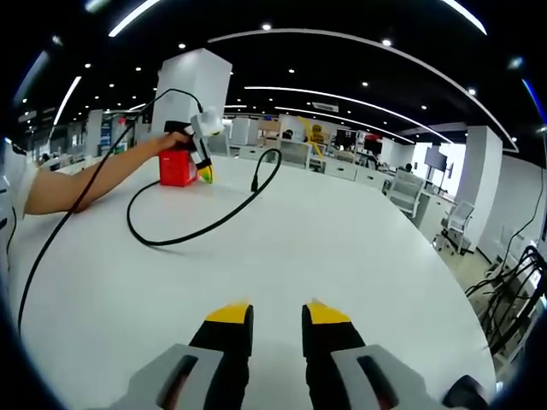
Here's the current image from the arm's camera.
What's the camera depth reading for the point at (376, 121) in cm? No need to be exact. Reply in plain English.
Roughly 486 cm.
Camera-to-point at (393, 328) range in cm? No need to be exact. Reply in plain English.
13 cm.
Guess how far the point at (239, 285) is from the lens. Answer in cm. No need to be exact. Reply in plain English.
Around 18 cm.
What's the extra depth of the point at (232, 181) beyond the point at (220, 300) in cm? No need to be exact. Reply in plain English.
Approximately 39 cm.
Is the point at (213, 237) at less than 60 cm from the camera?
yes
How far is the point at (376, 121) to the point at (239, 285) in cm? No need to be exact. Reply in plain English.
roughly 666 cm
Depth reading at the point at (145, 271) in cm? No need to be exact. Reply in plain English.
It's roughly 16 cm from the lens.
